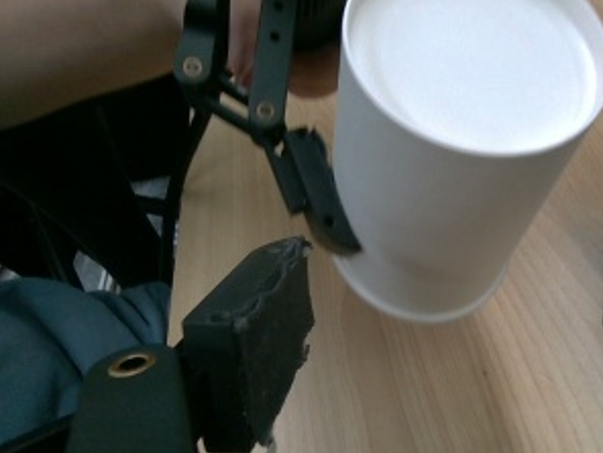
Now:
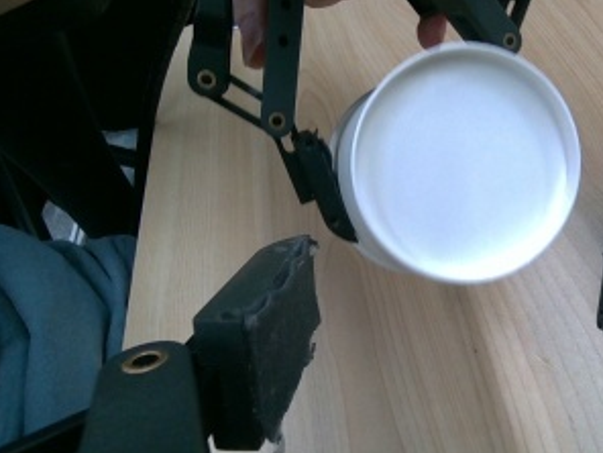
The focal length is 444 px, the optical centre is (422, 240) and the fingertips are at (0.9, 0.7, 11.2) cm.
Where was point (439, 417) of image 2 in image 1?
[454, 436]
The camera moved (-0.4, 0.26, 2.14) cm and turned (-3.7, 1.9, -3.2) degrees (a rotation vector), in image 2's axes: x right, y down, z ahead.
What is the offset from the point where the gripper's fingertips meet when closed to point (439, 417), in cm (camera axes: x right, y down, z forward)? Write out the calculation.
Same point in image 1: (454, 436)
Lens distortion: small, but the shift is too small to rely on once the turn is undone
Depth ≈ 18.8 cm
Right of the camera = (x - centre x) * depth / focal length = (439 - 422) * 18.8 / 444 = 0.7 cm
Down from the camera = (y - centre y) * depth / focal length = (417 - 240) * 18.8 / 444 = 7.5 cm
From the fingertips = (right, down, depth) - fingertips = (0.7, 7.5, 18.8) - (0.9, 0.7, 11.2) = (-0.2, 6.8, 7.6) cm
Would the fingertips close on that exact spot? no
